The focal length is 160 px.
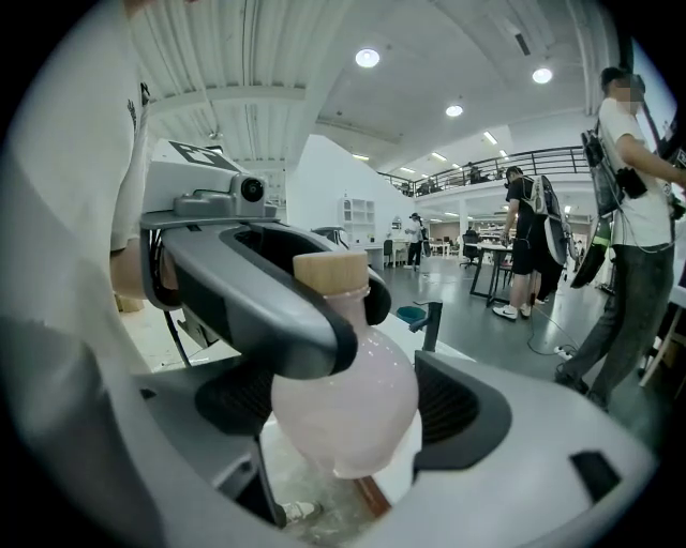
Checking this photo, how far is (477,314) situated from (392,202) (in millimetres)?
4245

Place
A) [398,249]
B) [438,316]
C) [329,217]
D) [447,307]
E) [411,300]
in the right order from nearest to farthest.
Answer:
[438,316], [447,307], [411,300], [329,217], [398,249]

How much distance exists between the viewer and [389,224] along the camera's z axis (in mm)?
4770

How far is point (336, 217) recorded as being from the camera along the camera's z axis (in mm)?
3973

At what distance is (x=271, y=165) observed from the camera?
2919 mm

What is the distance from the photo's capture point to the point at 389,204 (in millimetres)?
4744

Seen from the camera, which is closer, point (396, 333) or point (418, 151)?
point (396, 333)

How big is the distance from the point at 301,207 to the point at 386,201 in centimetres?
282.5

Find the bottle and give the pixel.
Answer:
(349, 401)

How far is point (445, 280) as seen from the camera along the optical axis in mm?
3008

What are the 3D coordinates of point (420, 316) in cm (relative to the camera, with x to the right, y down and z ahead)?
(55.6, 32.1, 113.4)

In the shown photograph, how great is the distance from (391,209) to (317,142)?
286.4cm

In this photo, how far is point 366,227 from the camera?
4386mm

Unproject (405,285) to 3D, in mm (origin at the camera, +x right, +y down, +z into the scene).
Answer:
(1109, 218, 2934)

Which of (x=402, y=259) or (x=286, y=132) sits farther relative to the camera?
(x=402, y=259)

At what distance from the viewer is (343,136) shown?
6159 mm

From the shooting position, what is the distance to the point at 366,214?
433.5 cm

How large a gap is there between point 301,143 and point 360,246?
273.9 cm
